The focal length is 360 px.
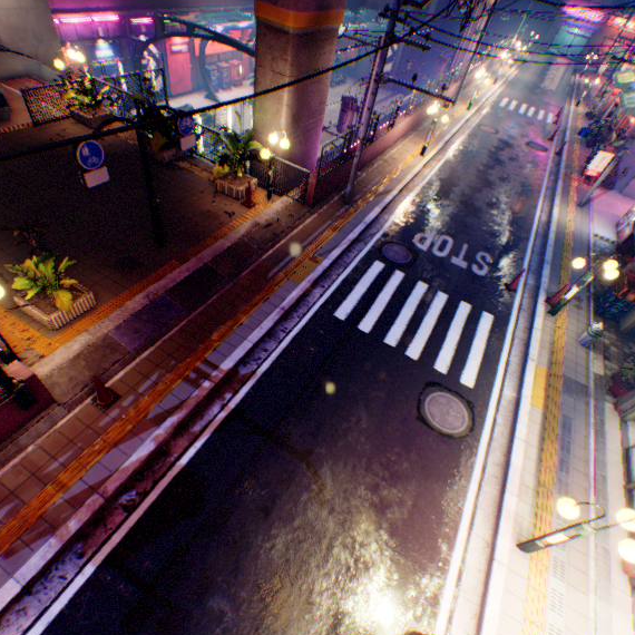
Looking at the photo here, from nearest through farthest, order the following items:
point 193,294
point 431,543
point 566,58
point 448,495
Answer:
point 431,543 → point 448,495 → point 193,294 → point 566,58

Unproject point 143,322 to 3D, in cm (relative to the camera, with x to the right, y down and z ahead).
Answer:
(-402, 13, 820)

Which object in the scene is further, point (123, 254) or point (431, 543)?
point (123, 254)

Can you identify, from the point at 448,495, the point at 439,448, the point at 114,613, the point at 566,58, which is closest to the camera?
the point at 114,613

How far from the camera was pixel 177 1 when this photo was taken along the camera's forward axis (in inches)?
1163

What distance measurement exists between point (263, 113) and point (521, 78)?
127 ft

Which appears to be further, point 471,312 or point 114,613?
point 471,312

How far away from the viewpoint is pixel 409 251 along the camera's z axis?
12760 millimetres

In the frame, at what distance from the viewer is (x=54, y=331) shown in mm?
7619

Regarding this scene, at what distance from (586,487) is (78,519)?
9.74 meters

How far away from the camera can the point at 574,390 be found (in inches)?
367

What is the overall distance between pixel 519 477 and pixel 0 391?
9776mm

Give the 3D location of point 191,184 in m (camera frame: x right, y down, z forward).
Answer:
(-4.39, -4.60, 12.51)

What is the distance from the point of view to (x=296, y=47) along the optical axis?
10.7m

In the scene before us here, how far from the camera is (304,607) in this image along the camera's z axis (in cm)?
547

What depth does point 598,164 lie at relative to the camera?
18.7m

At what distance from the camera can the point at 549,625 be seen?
5.70 m

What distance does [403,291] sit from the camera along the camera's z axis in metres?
11.2

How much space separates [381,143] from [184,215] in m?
10.1

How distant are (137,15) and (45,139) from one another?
71.4 ft

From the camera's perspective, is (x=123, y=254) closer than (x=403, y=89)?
Yes

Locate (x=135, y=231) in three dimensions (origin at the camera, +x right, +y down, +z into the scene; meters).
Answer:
(-5.24, -2.47, 10.31)

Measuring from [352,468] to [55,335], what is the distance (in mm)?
6850
